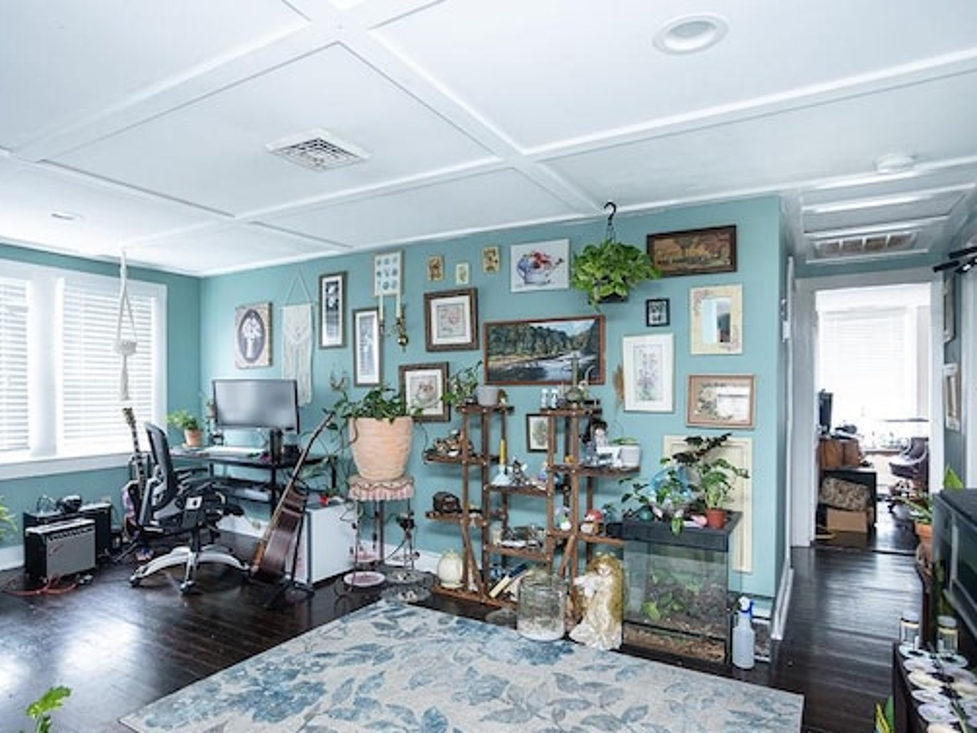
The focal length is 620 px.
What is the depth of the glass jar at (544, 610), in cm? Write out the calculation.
Endpoints: (541, 570), (541, 641)
Actual size ≈ 37.9 cm
Size in pixels = 641 - 570 = 71 px
Distance from the camera = focal length * actual size / size in pixels = 620 * 37.9 / 71 = 331.0 cm
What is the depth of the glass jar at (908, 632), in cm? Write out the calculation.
Endpoints: (911, 610), (909, 647)
Actual size ≈ 13.5 cm
Size in pixels = sqrt((911 - 909)^2 + (647 - 610)^2) = 37 px
Distance from the camera = focal length * actual size / size in pixels = 620 * 13.5 / 37 = 226.2 cm
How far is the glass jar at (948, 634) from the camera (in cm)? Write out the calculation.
Endpoints: (948, 615), (946, 654)
Actual size ≈ 12.0 cm
Size in pixels = sqrt((948 - 946)^2 + (654 - 615)^2) = 39 px
Distance from the camera = focal length * actual size / size in pixels = 620 * 12.0 / 39 = 190.8 cm
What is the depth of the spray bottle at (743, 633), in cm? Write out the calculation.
Endpoints: (743, 596), (743, 670)
Actual size ≈ 34.4 cm
Size in pixels = 670 - 596 = 74 px
Distance from the camera = focal length * actual size / size in pixels = 620 * 34.4 / 74 = 288.2 cm
